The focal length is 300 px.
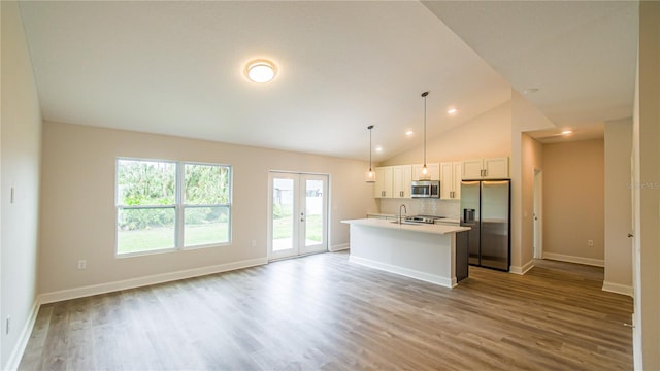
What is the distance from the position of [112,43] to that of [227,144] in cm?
280

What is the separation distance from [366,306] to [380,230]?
6.77 ft

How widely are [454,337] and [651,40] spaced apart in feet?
9.08

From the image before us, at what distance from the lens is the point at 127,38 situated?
2811 millimetres

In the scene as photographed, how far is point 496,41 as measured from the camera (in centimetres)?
214

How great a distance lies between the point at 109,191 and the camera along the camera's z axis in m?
4.39

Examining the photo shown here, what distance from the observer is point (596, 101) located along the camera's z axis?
3.60 metres

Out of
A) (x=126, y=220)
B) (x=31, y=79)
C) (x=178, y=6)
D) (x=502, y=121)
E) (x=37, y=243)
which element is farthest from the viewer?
(x=502, y=121)

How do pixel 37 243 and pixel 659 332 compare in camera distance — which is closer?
pixel 659 332

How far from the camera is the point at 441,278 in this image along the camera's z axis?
4711mm

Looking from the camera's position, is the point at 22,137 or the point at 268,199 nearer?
the point at 22,137

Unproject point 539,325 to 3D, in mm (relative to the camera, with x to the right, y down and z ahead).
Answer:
(2307, 1536, 3279)

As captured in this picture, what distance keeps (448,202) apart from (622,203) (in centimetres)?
295

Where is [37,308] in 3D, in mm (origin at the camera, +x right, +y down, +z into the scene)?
(-3561, 1501, 3633)

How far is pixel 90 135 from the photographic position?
167 inches

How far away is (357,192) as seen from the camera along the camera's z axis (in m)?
7.94

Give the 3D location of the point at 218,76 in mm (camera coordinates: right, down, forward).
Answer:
(-1330, -1293, 3545)

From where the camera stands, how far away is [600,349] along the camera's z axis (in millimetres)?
2791

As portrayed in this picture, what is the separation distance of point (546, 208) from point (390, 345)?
5.81 m

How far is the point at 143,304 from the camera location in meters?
3.86

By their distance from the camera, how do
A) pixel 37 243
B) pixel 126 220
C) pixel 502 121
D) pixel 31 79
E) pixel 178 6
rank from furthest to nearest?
pixel 502 121, pixel 126 220, pixel 37 243, pixel 31 79, pixel 178 6

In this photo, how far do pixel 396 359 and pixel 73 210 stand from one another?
4528 millimetres

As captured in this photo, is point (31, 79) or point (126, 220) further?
point (126, 220)
